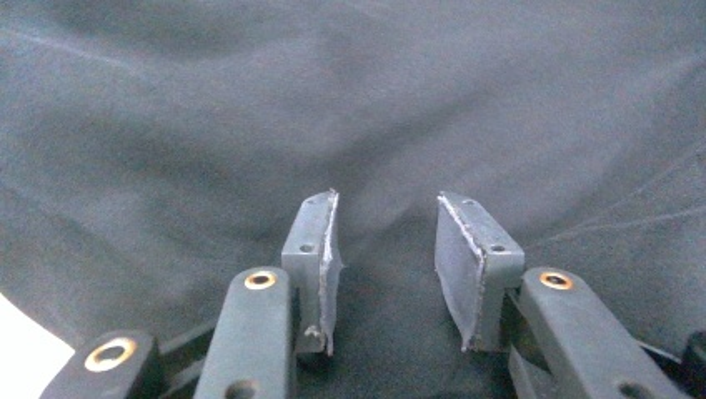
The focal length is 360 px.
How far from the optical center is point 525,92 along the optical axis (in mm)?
163

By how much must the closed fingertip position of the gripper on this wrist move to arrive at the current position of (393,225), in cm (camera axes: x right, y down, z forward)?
(0.5, 0.2, 1.4)

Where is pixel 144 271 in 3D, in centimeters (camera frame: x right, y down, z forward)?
(-6.1, 2.1, 10.5)

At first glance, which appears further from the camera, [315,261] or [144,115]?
[144,115]

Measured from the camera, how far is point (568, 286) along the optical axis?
6.7 centimetres

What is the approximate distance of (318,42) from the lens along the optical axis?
0.165 metres

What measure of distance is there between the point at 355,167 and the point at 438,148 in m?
0.035

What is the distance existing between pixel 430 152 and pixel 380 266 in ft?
0.169

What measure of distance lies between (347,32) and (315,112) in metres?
0.051

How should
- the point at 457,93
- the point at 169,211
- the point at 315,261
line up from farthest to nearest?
the point at 457,93 → the point at 169,211 → the point at 315,261

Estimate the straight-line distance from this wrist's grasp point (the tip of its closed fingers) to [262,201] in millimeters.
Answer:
43

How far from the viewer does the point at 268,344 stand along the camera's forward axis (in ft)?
0.177

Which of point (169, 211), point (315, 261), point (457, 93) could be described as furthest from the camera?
point (457, 93)

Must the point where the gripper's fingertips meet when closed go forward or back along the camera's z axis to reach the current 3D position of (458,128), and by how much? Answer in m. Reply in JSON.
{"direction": "forward", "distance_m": 0.036}

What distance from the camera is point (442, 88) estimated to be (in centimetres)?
15.9

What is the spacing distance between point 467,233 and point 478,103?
9.4 centimetres

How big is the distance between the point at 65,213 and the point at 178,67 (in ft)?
0.251

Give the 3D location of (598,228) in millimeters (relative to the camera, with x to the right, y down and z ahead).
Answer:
(90, 11, 132)

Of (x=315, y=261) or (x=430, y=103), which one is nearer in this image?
(x=315, y=261)

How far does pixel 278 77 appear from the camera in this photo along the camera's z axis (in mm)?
154

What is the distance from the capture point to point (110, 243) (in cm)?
10.8

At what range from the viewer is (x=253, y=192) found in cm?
12.5

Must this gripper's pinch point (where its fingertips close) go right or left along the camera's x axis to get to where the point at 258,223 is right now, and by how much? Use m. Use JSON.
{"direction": "left", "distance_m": 0.041}

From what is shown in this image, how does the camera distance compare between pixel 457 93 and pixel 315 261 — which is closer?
pixel 315 261

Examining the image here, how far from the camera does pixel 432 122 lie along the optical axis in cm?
15.0

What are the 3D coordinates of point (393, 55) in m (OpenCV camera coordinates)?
(0.019, -0.066, 0.166)

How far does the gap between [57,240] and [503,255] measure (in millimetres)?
125
